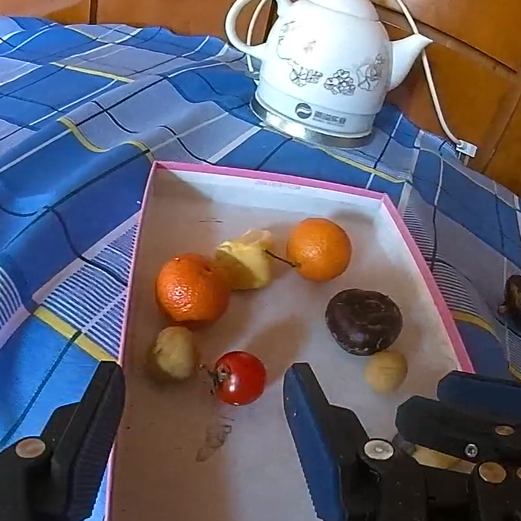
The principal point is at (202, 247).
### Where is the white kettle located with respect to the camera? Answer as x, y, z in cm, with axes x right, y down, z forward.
(12.9, -20.5, 35.2)

